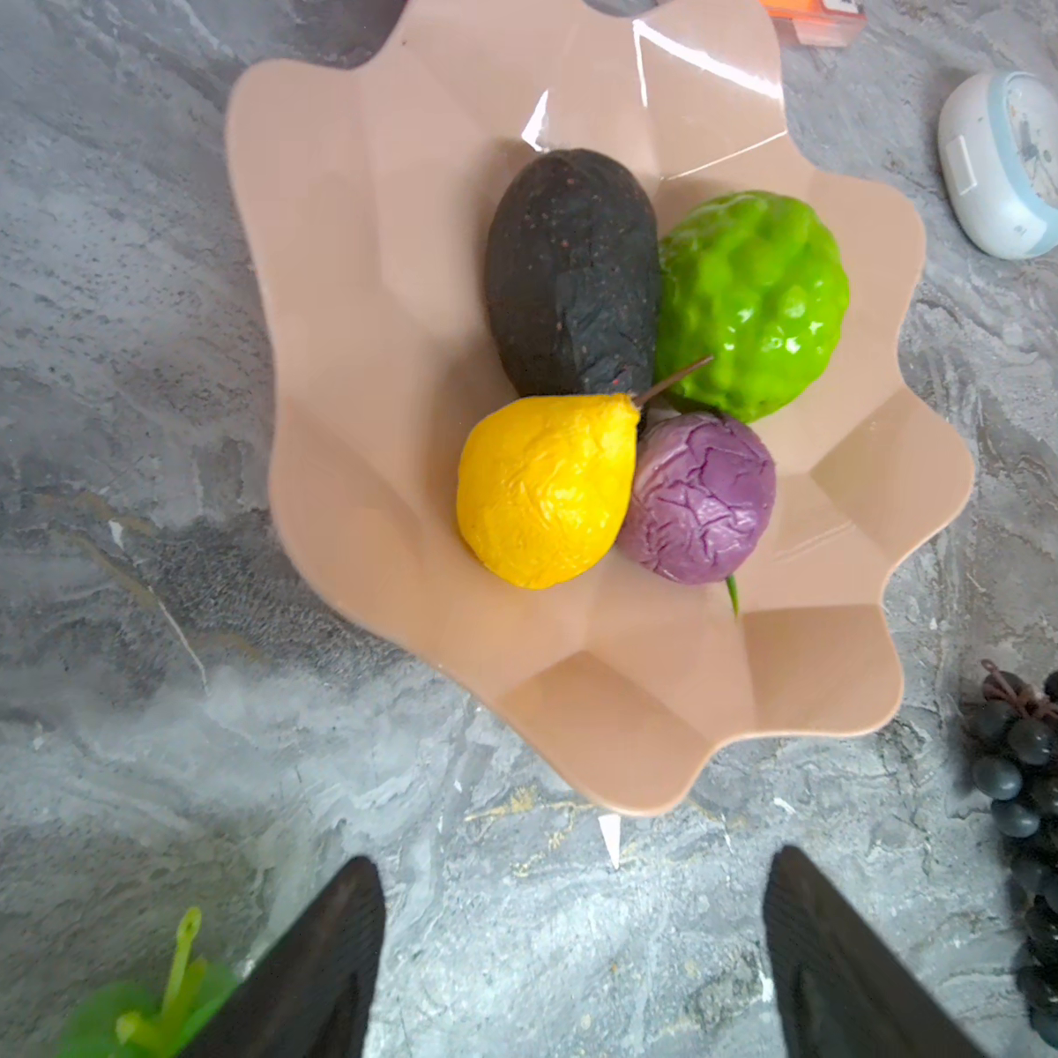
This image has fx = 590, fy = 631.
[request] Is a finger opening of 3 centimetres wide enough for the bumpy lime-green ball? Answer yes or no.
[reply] no
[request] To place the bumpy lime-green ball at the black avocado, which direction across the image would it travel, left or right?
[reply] left
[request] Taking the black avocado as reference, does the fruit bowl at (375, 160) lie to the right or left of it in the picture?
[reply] left
